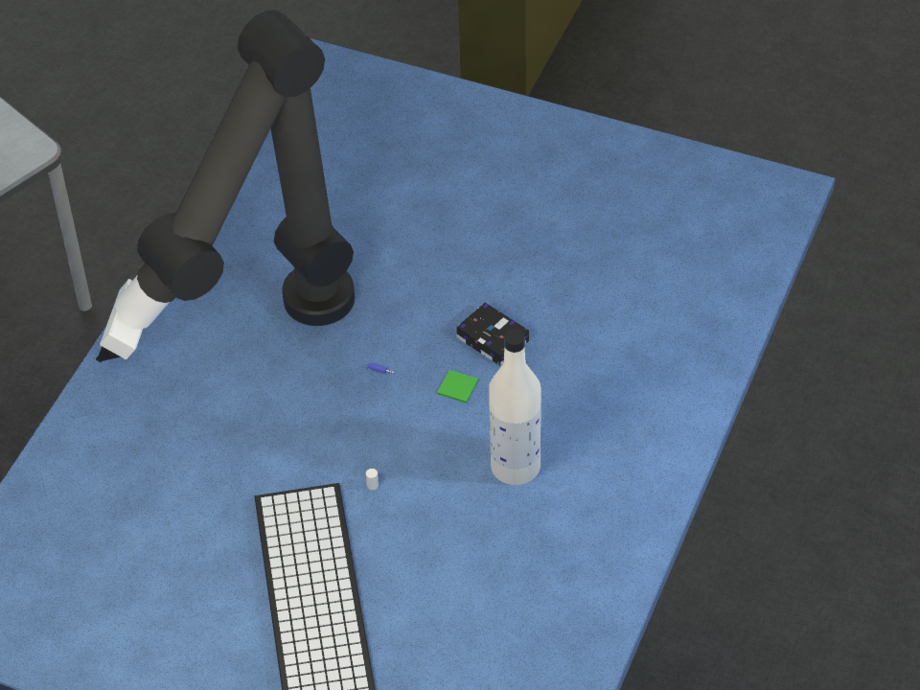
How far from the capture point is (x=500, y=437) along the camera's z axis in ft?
11.152

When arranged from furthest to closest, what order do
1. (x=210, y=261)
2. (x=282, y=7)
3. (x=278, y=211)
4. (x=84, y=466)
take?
(x=282, y=7)
(x=278, y=211)
(x=84, y=466)
(x=210, y=261)

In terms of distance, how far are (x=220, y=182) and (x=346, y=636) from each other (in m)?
0.676

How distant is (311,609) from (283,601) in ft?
0.149

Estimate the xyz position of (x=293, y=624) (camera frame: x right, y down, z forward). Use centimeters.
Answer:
(-24.0, 40.3, 330.2)

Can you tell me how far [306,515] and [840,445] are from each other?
1542 millimetres

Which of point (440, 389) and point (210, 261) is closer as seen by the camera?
point (210, 261)

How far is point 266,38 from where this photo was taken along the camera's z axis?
10.718 ft

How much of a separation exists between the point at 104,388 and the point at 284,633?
0.567 metres

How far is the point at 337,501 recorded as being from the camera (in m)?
3.447

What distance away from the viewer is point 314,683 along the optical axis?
3.240m

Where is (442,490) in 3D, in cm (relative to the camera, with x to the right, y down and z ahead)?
(-2.7, 22.0, 347.4)

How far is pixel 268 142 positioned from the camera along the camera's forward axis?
3970mm

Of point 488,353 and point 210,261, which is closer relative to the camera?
point 210,261

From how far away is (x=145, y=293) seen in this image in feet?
10.945

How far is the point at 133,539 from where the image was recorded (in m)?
3.428

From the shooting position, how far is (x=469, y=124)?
3.987 m
